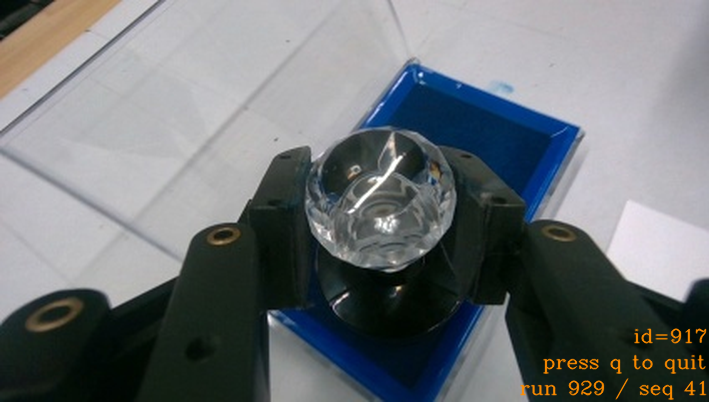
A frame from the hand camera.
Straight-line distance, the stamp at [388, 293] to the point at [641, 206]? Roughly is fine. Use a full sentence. Between the stamp at [388, 293] and the point at [641, 206], the distance is 12 cm.
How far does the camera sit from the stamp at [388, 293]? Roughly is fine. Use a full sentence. The picture puts the stamp at [388, 293] at a depth of 11 cm.
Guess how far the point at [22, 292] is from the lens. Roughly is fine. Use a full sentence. The picture puts the point at [22, 292] at a depth of 17 cm.
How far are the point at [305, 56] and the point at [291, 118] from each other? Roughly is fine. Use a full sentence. Between the point at [305, 56] and the point at [291, 118], the distance is 5 cm.
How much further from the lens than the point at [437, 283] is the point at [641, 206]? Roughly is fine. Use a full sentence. Compared with the point at [437, 283], the point at [641, 206] is farther from the lens by 5 cm.
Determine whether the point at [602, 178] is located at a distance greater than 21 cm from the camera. no
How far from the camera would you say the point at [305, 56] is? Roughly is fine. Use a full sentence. The camera sees the point at [305, 56] at a depth of 21 cm.
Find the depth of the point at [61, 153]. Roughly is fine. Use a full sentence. The distance between the lens and the point at [61, 153] is 21 cm.
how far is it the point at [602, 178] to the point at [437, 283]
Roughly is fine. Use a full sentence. The distance separating the point at [602, 178] and the point at [437, 283] is roughly 11 cm.
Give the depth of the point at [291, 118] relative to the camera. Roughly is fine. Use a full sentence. The point at [291, 118] is at a depth of 19 cm.
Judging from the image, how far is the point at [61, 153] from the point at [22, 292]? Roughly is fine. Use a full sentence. The direct distance between the point at [61, 153] and the point at [22, 292] works out to 8 cm.
